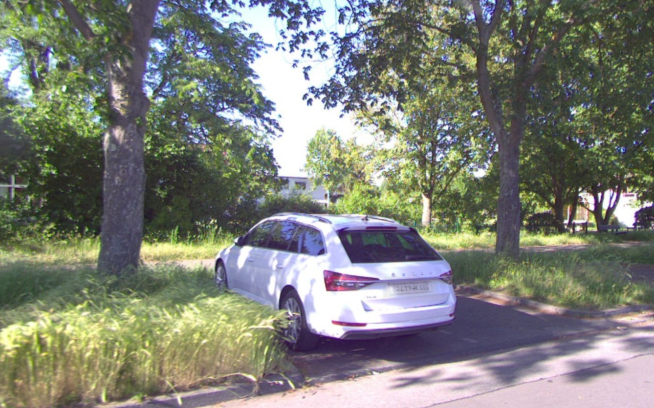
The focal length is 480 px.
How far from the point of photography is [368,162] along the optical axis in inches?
824

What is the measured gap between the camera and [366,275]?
4.76 metres

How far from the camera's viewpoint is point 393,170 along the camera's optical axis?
74.3ft

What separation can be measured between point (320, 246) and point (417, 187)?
58.2 feet

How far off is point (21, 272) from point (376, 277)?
4.72 meters

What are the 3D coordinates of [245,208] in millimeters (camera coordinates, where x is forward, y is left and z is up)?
(16926, 2859, -145)

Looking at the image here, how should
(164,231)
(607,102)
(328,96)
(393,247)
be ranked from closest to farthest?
(393,247), (328,96), (607,102), (164,231)

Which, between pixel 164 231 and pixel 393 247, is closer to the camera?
pixel 393 247

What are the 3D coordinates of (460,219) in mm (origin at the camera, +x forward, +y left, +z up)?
(22304, -6175, -712)

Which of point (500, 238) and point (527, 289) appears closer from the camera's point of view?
point (527, 289)

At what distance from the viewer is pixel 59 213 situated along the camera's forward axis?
46.2 ft

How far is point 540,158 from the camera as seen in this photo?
1025 inches

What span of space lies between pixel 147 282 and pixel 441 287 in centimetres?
405

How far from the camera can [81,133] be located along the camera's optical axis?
45.0 ft

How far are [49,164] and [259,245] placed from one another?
9871 millimetres

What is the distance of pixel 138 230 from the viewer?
22.2 feet

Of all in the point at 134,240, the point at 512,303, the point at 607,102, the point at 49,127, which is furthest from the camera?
the point at 49,127

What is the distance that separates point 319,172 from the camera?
2766 inches

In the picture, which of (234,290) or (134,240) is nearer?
(134,240)

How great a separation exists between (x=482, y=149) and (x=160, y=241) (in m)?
13.9

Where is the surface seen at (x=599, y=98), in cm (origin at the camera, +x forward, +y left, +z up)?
(1286, -726, 271)

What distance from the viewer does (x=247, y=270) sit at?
6.72 metres

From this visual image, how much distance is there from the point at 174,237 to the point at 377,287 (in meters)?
11.7
